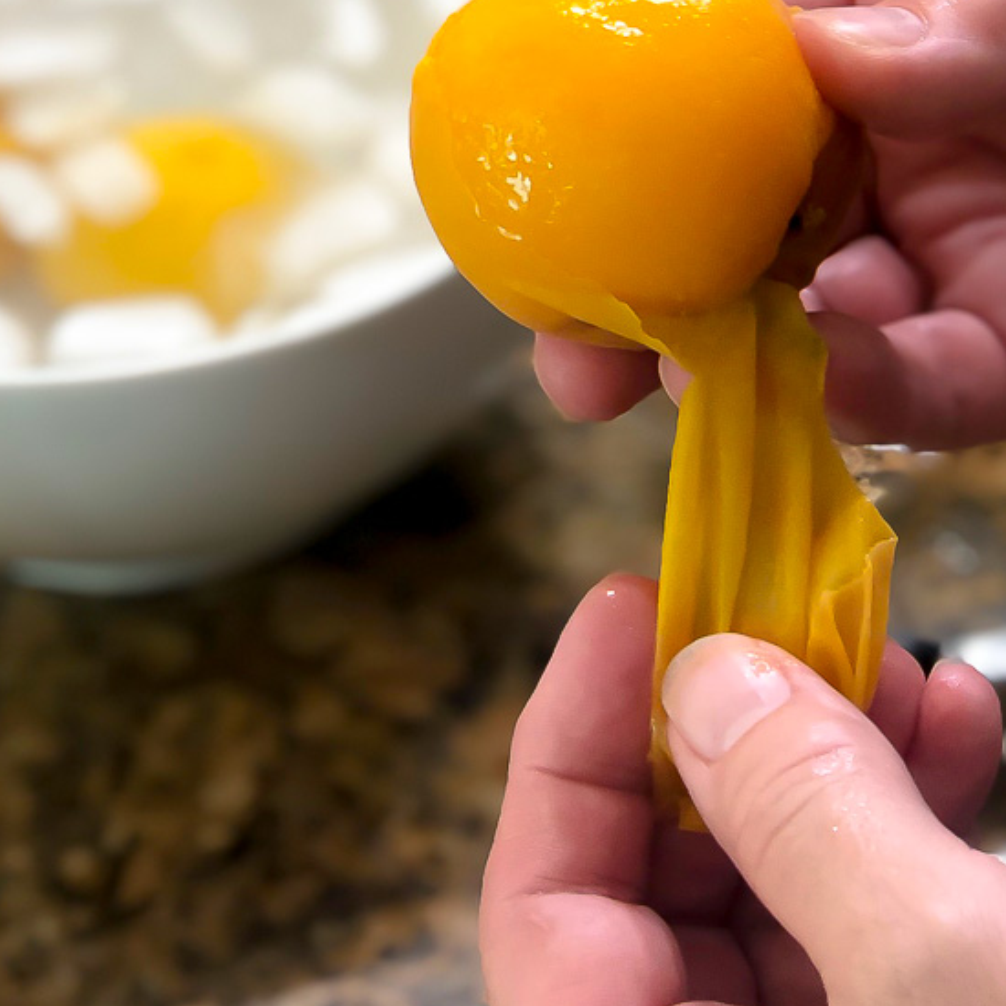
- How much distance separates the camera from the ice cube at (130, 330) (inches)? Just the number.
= 23.8
